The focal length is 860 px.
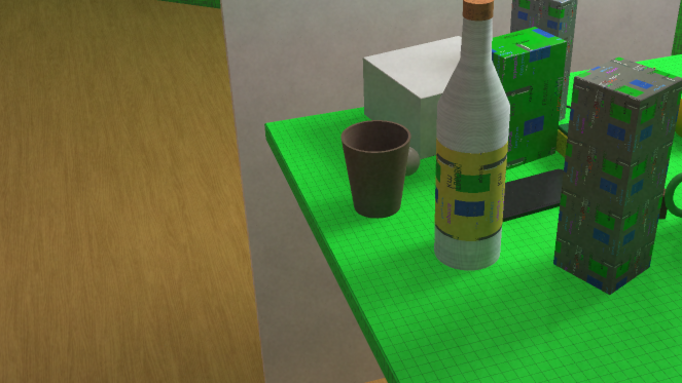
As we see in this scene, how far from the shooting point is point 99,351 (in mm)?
2081

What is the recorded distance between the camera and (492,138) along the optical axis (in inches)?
34.30

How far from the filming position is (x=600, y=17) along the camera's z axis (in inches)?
64.89

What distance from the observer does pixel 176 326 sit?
7.052 ft

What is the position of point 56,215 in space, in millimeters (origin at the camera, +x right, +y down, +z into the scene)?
(-858, 71, 2618)

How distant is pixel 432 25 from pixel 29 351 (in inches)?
49.91

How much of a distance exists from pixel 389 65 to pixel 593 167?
43.7 cm

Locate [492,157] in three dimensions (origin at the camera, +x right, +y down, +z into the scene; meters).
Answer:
(0.157, -0.035, 0.884)

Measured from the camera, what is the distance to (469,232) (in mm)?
928

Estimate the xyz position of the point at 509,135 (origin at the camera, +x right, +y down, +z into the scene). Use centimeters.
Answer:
(22.1, -7.4, 111.3)

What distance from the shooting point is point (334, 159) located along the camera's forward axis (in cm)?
118.5

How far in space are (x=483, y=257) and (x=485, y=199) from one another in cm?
7.6

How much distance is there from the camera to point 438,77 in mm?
1181

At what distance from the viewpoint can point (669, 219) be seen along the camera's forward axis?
1.026 m

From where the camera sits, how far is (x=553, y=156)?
1.168 m
